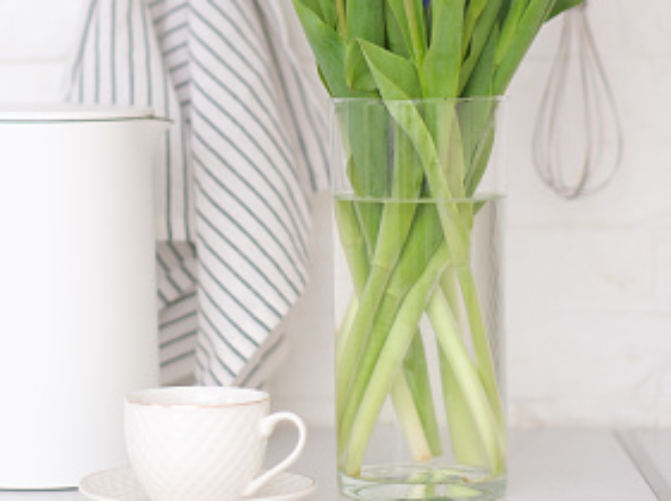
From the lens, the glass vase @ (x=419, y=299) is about 143.6 centimetres away.
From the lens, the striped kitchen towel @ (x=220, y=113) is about 162.1 centimetres away.
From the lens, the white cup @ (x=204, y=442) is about 136.4 centimetres away.
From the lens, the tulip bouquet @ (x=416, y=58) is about 142.5 centimetres away.
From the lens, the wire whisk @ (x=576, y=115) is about 171.4 centimetres away.
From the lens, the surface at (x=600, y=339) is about 171.8 centimetres away.
